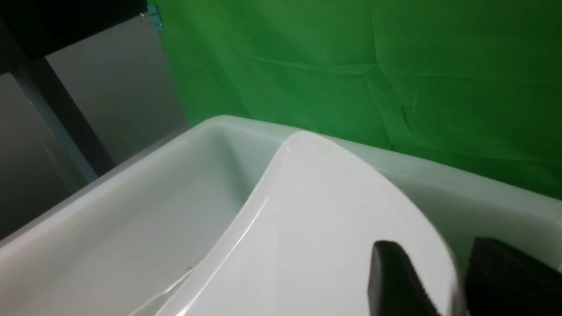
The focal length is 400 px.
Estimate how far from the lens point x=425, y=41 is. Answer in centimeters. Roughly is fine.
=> Depth: 28 centimetres.
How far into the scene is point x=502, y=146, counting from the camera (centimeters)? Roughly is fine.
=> Depth: 28 centimetres.
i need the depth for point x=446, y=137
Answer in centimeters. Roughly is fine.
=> Point x=446, y=137 sits about 31 centimetres away.
